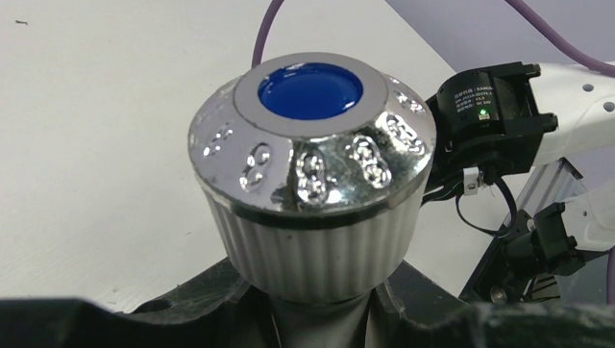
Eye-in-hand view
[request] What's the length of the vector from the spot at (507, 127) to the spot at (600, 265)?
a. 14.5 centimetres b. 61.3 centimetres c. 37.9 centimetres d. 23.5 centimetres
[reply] b
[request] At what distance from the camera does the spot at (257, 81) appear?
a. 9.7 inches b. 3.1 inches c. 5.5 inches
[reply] b
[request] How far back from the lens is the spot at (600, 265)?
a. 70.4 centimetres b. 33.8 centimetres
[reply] a
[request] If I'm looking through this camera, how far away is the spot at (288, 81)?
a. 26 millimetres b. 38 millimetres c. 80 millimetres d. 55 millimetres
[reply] c
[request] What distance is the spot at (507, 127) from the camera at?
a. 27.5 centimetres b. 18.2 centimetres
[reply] a
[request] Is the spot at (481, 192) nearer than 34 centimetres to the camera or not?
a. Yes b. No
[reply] b
